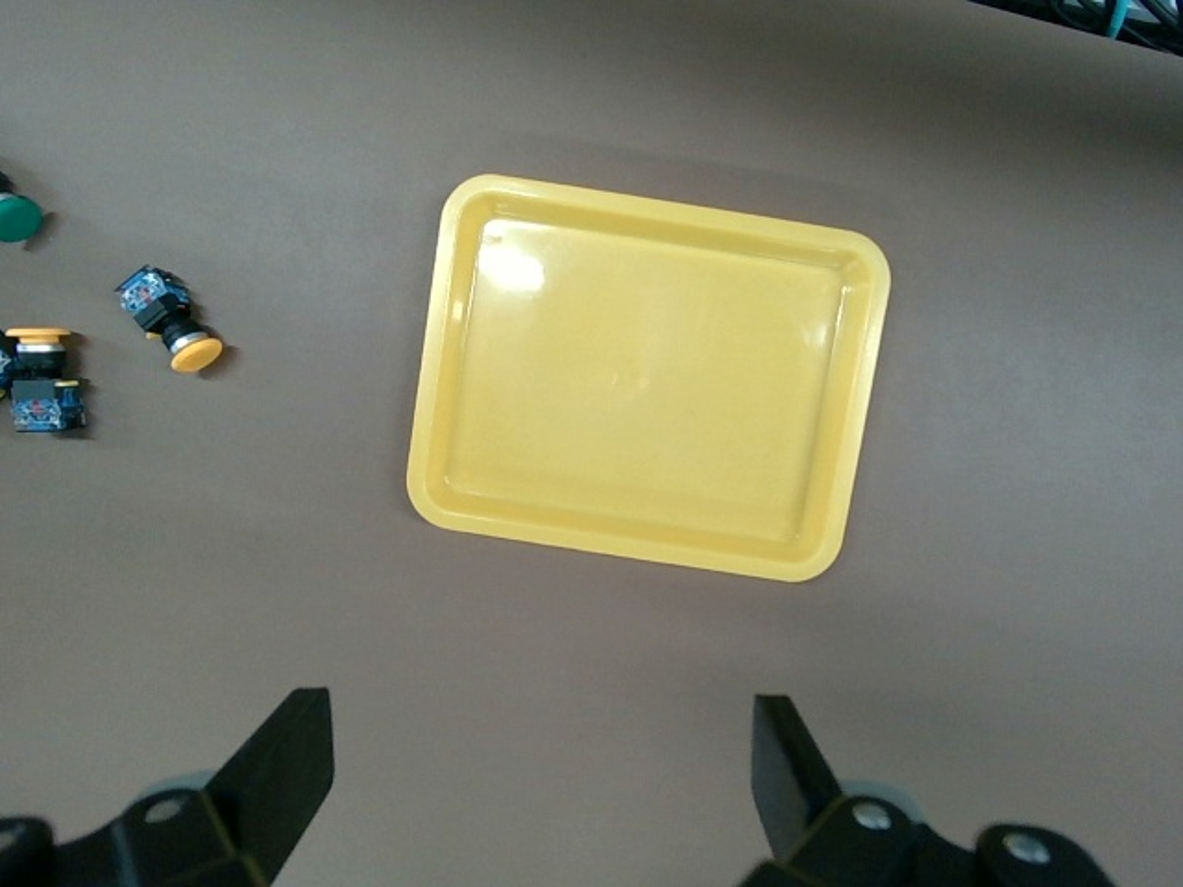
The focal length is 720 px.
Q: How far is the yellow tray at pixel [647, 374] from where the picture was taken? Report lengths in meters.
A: Roughly 0.560 m.
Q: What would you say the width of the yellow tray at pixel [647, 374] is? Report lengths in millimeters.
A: Roughly 336 mm.
